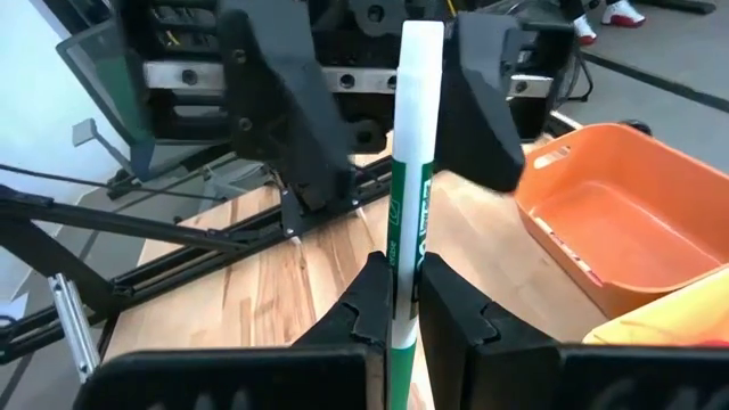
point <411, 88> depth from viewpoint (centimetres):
8
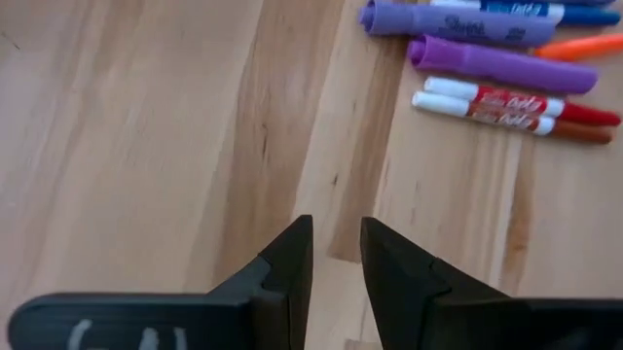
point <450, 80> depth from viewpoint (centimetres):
19
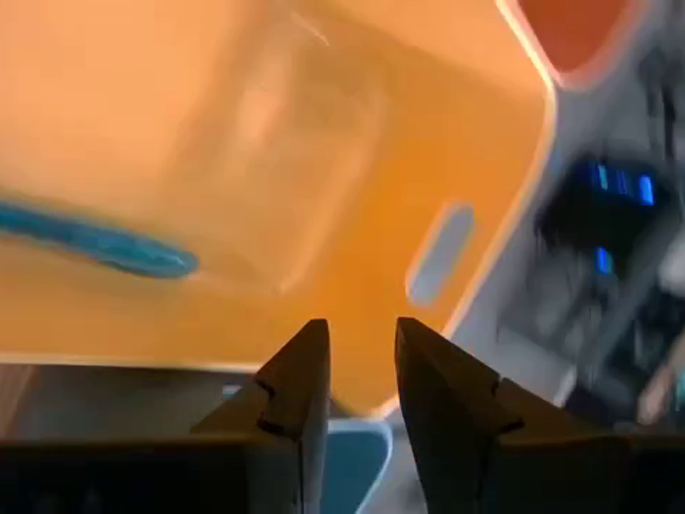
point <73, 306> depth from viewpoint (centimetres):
14
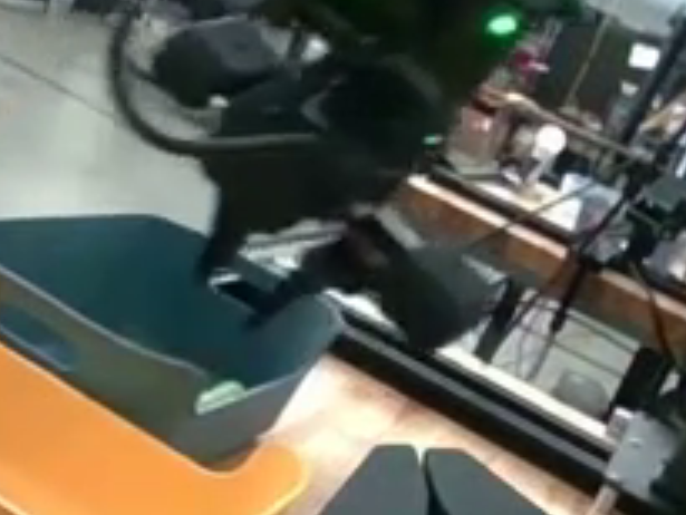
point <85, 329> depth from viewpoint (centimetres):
46
